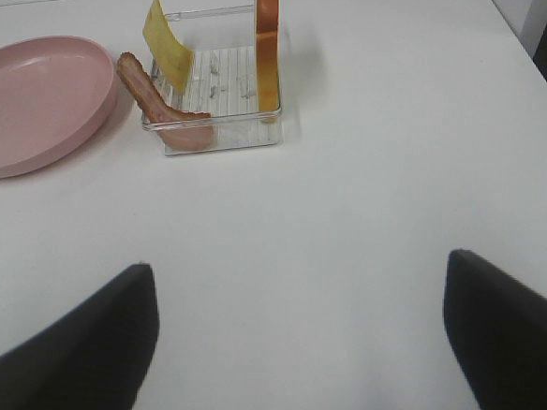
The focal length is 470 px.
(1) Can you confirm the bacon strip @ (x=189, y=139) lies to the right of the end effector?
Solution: nope
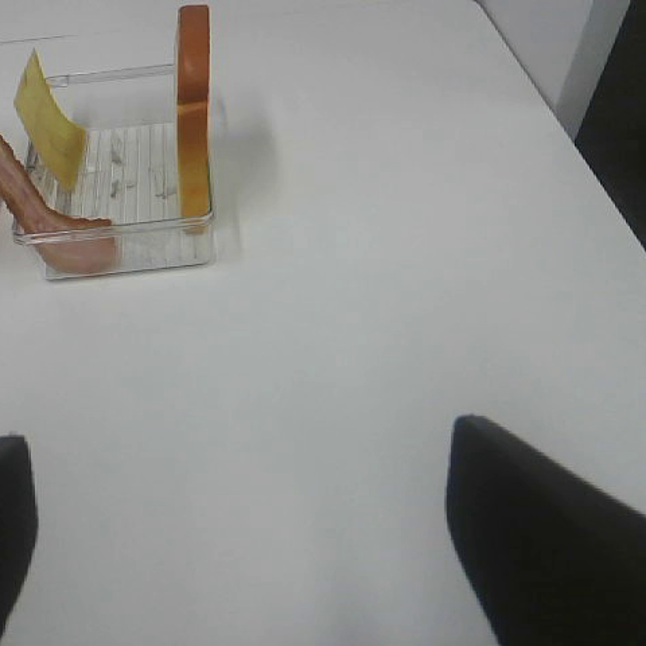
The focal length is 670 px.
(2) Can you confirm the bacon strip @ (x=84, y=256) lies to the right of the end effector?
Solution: nope
